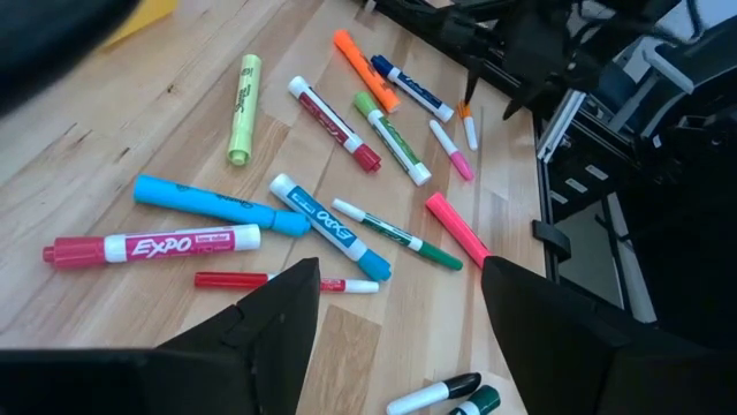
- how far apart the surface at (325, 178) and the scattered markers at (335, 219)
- 55 millimeters
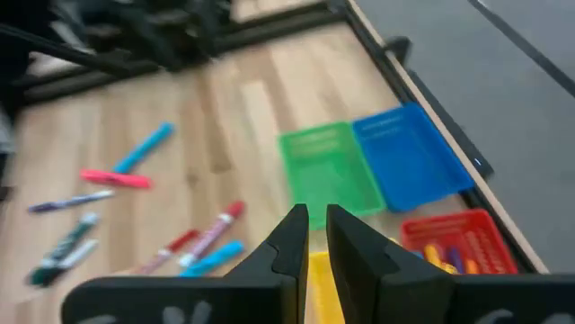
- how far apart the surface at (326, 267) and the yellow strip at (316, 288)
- 30 millimeters
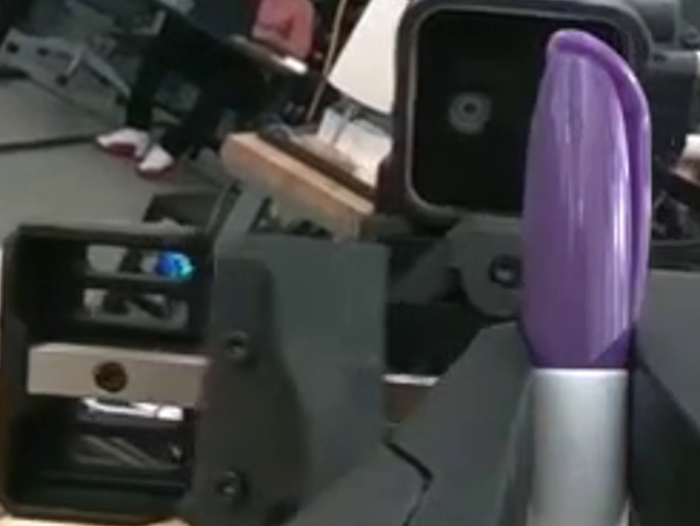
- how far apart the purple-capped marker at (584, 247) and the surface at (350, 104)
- 2233 millimeters
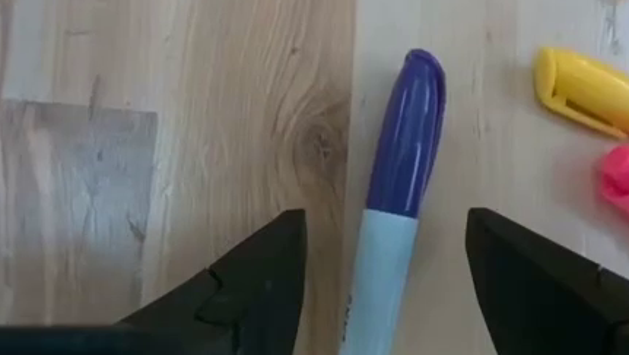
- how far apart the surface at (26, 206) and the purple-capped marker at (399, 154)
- 79 millimeters
